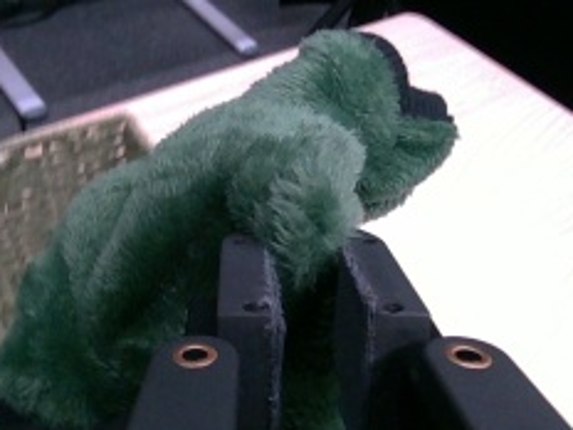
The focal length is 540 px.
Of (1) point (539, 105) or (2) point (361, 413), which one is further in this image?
(1) point (539, 105)

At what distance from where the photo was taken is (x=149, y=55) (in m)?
1.695

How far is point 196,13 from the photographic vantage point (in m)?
1.898

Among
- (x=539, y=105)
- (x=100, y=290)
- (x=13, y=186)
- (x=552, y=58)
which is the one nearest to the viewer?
(x=100, y=290)

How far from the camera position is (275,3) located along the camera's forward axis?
6.767ft

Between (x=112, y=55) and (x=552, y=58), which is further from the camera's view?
(x=112, y=55)

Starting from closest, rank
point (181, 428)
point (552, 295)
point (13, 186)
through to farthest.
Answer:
1. point (181, 428)
2. point (13, 186)
3. point (552, 295)

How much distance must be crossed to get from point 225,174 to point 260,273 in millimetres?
29

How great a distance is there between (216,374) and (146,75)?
167.0 cm

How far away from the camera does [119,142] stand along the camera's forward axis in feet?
1.110

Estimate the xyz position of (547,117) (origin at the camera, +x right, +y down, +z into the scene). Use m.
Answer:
(0.303, -0.113, 0.649)

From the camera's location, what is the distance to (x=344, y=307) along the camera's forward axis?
91 mm

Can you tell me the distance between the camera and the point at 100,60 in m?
1.627

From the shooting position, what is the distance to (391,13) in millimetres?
1714

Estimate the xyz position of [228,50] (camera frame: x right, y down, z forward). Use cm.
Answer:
(-19.6, -54.4, 179.3)

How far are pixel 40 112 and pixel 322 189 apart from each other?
1.485m

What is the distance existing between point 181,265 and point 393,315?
60 mm

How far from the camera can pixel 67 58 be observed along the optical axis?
1.604 meters

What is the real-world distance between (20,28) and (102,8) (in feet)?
0.948

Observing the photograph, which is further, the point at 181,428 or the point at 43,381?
the point at 43,381

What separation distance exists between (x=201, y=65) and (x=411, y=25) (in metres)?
1.087

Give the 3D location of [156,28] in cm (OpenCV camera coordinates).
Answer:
(-43.9, -62.7, 180.4)

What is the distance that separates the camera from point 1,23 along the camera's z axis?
1660 millimetres
